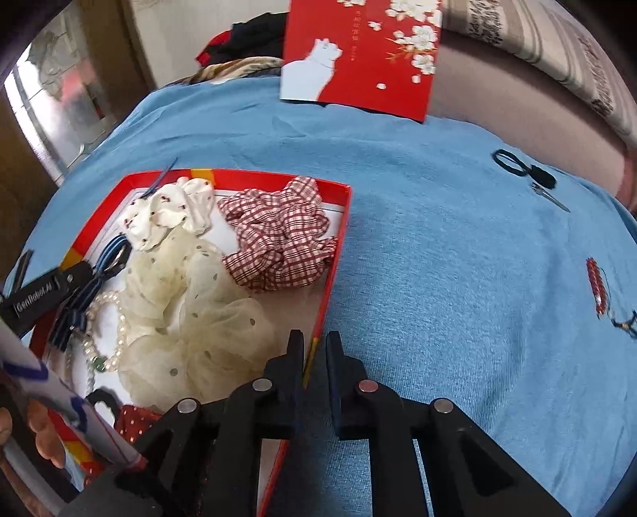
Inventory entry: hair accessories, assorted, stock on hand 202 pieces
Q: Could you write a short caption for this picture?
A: A robot gripper hovers over a blue cloth beside a red-edged box of hair accessories.
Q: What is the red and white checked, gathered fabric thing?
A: A hair scrunchie
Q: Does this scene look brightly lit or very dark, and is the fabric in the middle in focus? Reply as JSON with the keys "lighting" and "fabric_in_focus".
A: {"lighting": "bright", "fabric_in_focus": true}
Q: distance camera the cream scrunchie located at column 191, row 310
A: About 12 cm
Q: what's the real distance the white dotted scrunchie located at column 167, row 215 to the cream scrunchie located at column 191, row 310
A: About 8 cm
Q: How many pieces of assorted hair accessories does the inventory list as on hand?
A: The inventory lists 202 pieces on hand.
Q: Any idea how far the white cat located at column 312, row 74 is from the checked scrunchie located at column 278, row 239?
A: About 31 cm
